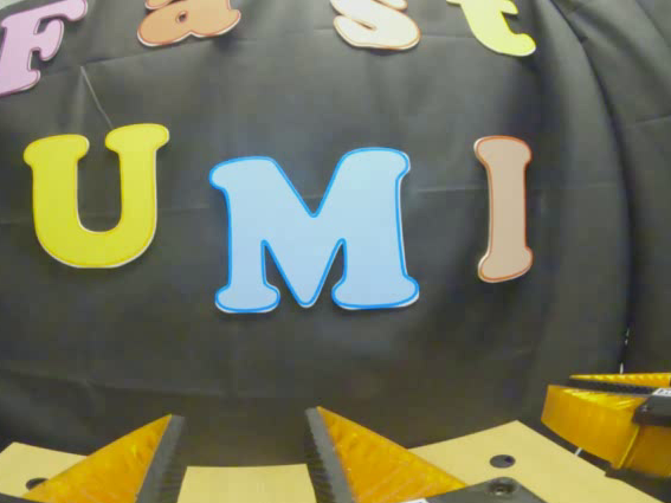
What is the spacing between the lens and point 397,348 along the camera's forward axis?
0.711 meters

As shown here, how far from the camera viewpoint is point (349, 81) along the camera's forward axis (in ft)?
2.134

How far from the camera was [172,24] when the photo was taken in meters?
0.581

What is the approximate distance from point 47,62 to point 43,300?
1.982 feet

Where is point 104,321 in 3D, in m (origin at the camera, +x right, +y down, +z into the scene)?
(-0.429, 0.158, 0.602)

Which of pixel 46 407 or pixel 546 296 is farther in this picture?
pixel 546 296

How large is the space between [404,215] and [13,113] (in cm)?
85.6

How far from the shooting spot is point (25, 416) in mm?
553

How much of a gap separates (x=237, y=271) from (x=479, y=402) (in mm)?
647

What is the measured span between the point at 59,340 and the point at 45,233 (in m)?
0.251

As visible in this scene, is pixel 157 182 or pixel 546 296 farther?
pixel 546 296

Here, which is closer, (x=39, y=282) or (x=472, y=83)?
(x=39, y=282)

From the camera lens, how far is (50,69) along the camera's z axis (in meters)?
0.541

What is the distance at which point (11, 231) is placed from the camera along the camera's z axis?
21.74 inches

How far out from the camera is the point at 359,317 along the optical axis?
27.22 inches

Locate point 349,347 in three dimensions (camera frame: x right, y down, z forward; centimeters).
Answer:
(3.3, 20.4, 69.3)

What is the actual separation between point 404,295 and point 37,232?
2.364ft

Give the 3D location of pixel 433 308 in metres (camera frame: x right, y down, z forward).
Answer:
(0.197, 0.124, 0.715)

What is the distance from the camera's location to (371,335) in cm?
69.9

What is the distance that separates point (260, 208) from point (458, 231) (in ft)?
1.251

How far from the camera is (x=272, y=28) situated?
0.619 meters
